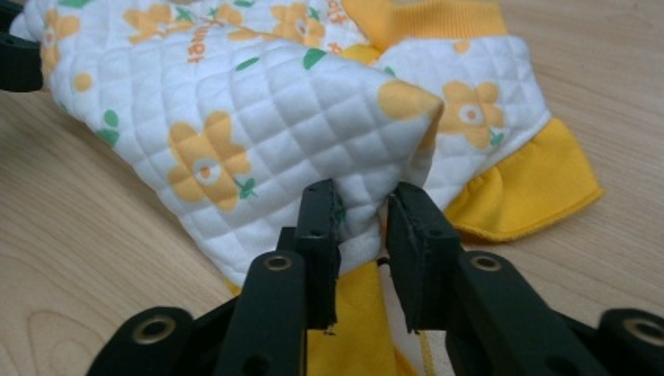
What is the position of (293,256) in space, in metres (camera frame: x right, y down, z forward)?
(-0.008, 0.014, 0.070)

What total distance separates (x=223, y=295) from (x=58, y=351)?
6.6cm

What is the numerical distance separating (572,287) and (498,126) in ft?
0.205

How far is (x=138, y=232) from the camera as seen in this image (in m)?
0.150

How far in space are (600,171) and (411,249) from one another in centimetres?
11.5

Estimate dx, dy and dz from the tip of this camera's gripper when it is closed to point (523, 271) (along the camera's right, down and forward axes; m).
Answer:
(0.061, 0.024, 0.011)

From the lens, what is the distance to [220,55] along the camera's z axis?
0.113 m

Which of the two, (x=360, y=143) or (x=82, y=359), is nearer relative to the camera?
(x=360, y=143)

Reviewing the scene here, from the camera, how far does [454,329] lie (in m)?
0.070

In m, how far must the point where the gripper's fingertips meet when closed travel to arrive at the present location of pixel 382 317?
0.039

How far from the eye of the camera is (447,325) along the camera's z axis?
0.074 m

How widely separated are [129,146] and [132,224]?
55 millimetres

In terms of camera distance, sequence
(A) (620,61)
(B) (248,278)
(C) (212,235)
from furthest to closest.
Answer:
(A) (620,61) → (C) (212,235) → (B) (248,278)

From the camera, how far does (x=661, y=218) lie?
0.127 m

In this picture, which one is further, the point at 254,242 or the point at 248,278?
the point at 254,242

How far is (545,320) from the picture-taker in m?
0.053

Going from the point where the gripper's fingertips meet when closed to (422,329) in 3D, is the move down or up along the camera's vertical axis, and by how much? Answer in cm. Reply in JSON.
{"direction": "down", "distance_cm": 2.5}

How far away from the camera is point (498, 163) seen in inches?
5.06

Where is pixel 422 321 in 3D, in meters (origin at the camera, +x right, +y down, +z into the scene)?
(0.020, 0.030, 0.075)

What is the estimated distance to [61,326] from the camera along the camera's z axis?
132mm

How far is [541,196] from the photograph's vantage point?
13.3 cm

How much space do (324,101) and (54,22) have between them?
4.91 inches

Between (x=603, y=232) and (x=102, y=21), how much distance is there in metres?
0.213

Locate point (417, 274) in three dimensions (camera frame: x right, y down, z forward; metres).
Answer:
(0.019, 0.019, 0.074)

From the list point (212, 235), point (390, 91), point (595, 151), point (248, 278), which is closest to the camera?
point (248, 278)

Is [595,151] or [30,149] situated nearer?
[595,151]

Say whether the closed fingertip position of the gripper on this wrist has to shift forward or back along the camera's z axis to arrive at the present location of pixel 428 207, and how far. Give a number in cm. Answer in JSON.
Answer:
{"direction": "back", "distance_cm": 2.7}
